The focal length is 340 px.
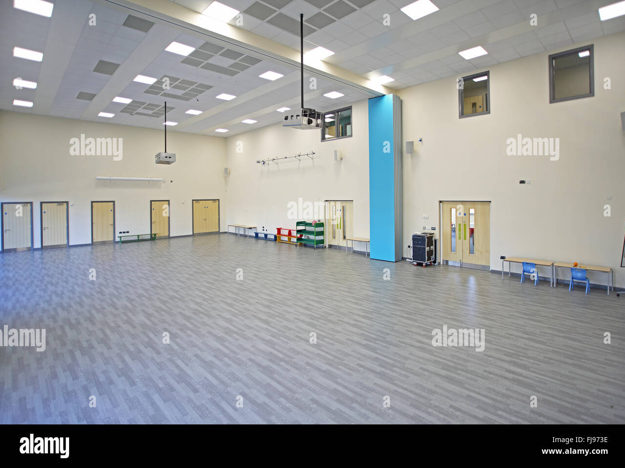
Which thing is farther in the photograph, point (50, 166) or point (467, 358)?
point (50, 166)

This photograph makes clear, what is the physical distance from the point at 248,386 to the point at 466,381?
218 cm

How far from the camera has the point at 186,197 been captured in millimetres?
16587

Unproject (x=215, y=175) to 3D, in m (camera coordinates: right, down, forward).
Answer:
(-5.00, -2.99, 17.61)

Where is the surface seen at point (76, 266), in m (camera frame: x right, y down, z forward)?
(-6.62, 0.91, 9.62)

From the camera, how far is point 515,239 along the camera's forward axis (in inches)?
310

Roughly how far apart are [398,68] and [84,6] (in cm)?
636

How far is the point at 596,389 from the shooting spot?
10.5 feet

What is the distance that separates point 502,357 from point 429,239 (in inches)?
219

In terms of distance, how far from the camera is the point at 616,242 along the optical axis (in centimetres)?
649

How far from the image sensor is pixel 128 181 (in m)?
14.7

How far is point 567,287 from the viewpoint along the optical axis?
22.8ft

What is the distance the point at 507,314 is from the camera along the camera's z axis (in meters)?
5.37

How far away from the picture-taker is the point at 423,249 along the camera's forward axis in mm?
9098

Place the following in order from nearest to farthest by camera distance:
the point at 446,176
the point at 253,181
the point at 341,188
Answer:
the point at 446,176 < the point at 341,188 < the point at 253,181

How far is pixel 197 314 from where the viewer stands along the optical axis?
5566mm

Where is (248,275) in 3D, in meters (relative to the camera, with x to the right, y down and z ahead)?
(-1.55, 1.02, 8.28)

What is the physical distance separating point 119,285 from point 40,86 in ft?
21.1

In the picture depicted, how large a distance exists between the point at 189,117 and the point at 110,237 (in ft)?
20.0

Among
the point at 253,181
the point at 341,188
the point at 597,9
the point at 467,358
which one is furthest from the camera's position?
the point at 253,181

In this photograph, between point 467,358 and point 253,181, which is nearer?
point 467,358
